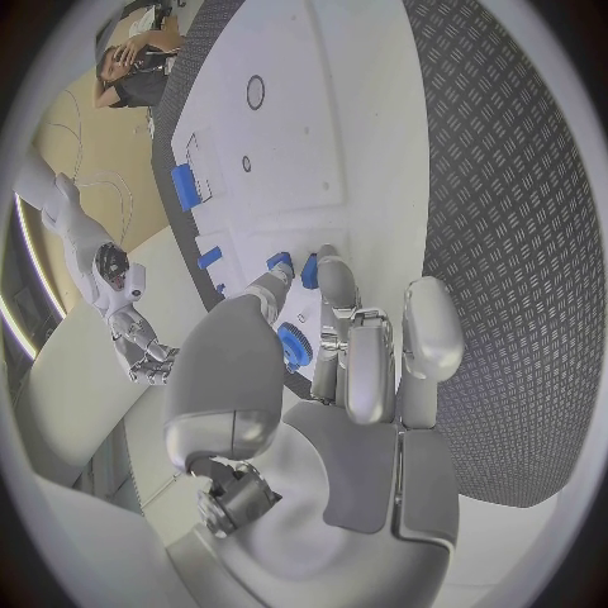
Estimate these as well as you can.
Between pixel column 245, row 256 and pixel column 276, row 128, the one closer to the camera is pixel column 276, row 128.
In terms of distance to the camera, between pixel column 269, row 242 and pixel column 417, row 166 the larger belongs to pixel column 269, row 242.
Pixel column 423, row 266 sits 9.2 cm from the camera.
